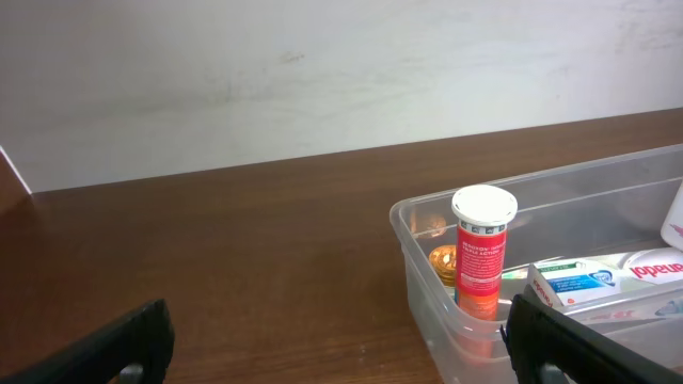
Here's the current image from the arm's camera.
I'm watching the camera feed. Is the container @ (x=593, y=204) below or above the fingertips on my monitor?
above
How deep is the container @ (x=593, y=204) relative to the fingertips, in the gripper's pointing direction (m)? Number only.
0.216
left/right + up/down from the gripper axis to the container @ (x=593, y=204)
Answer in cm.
right by 23.7, then down by 8.0
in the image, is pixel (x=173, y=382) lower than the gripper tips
yes
